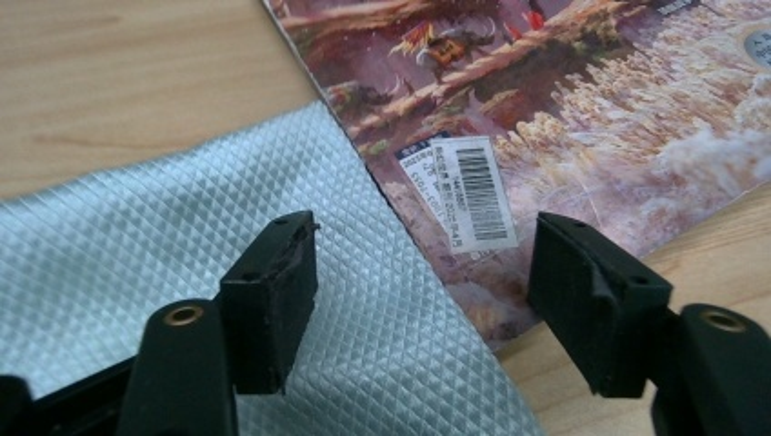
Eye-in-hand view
Prompt: If the photo were flipped vertically, which side would the magazine be on, right or left?
Response: right

Prompt: With x increasing rightward, is the step dx from the magazine to the image centre positive?
Response: no

